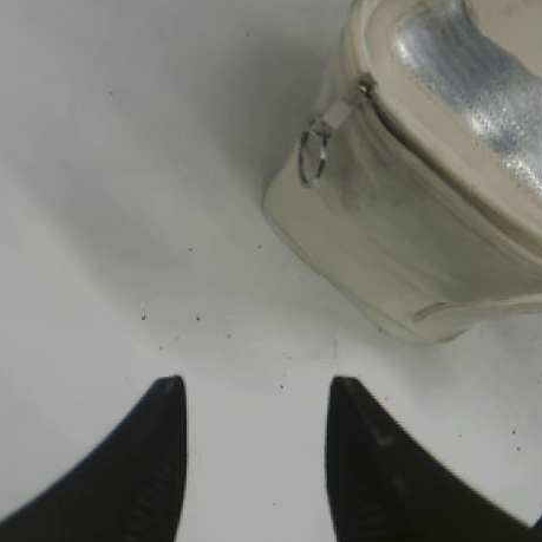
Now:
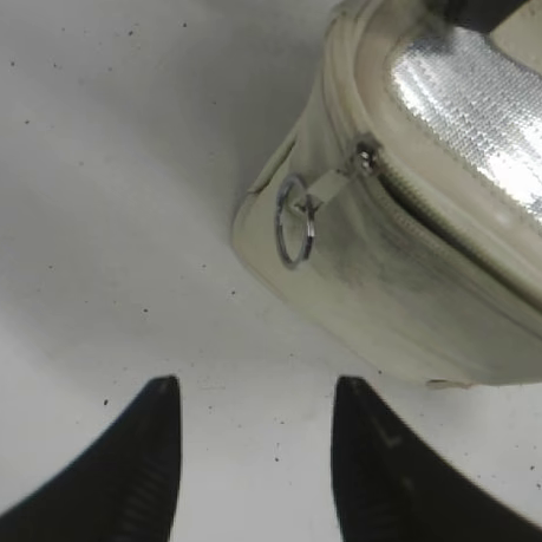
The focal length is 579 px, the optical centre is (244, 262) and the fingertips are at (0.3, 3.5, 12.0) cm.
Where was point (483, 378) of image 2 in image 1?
[452, 291]
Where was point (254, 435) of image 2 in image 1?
[265, 366]
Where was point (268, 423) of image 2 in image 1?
[278, 357]
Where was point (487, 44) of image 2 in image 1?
[472, 28]
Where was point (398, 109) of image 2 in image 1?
[396, 63]
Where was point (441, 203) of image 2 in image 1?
[417, 128]
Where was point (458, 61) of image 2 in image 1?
[448, 38]
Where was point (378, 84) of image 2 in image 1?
[382, 43]
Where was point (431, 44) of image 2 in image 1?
[427, 21]
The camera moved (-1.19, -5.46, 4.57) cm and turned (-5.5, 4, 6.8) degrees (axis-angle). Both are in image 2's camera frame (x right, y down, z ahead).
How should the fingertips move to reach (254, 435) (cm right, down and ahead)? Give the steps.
Match in image 1: (265, 366)
Lens distortion: small
Corrected for the turn = (265, 366) rotated by (5.5, -4, -6.8) degrees = (233, 309)
Parallax in y = 309 - 435 = -126 px
Pixels from centre = 309 - 262 = 47 px
Depth = (focal length * move down - pixels from centre * move ahead) / parallax = (579 * (-5.46) - 47 * 4.57) / (-126) = (-3161.34 - 214.79) / (-126) = -3376.13 / (-126) = 26.8 cm
Right of the camera = (x - centre x) * depth / focal length = (254 - 244) * 26.8 / 579 = 0.5 cm
Down from the camera = (y - centre y) * depth / focal length = (435 - 262) * 26.8 / 579 = 8.0 cm
Offset = (right, down, depth) - fingertips = (0.5, 8.0, 26.8) - (0.3, 3.5, 12.0) = (0.2, 4.5, 14.8) cm
Would the fingertips close on that exact spot? no
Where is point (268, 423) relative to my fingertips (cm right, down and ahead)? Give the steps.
Match in image 1: (278, 357)
Lens distortion: small
Corrected for the turn = (278, 357) rotated by (5.5, -4, -6.8) degrees = (245, 298)
Parallax in y = 298 - 423 = -125 px
Pixels from centre = 298 - 262 = 36 px
Depth = (focal length * move down - pixels from centre * move ahead) / parallax = (579 * (-5.46) - 36 * 4.57) / (-125) = (-3161.34 - 164.52) / (-125) = -3325.86 / (-125) = 26.6 cm
Right of the camera = (x - centre x) * depth / focal length = (268 - 244) * 26.6 / 579 = 1.1 cm
Down from the camera = (y - centre y) * depth / focal length = (423 - 262) * 26.6 / 579 = 7.4 cm
Offset = (right, down, depth) - fingertips = (1.1, 7.4, 26.6) - (0.3, 3.5, 12.0) = (0.8, 3.9, 14.6) cm
Would the fingertips close on that exact spot? no
